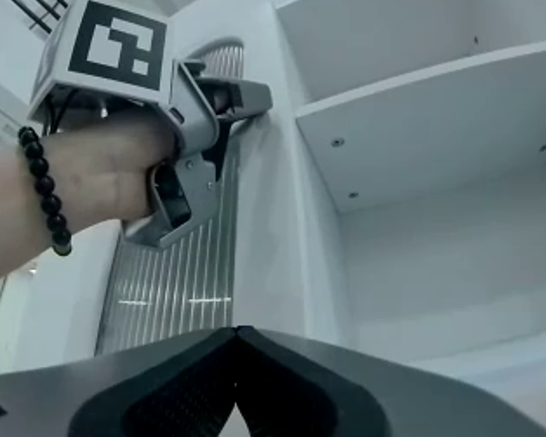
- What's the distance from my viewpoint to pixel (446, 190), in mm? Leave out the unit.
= 398
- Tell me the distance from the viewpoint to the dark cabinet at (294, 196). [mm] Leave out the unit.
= Not in the image
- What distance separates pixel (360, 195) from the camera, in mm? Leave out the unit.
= 406
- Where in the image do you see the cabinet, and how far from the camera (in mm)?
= (291, 131), 255 millimeters
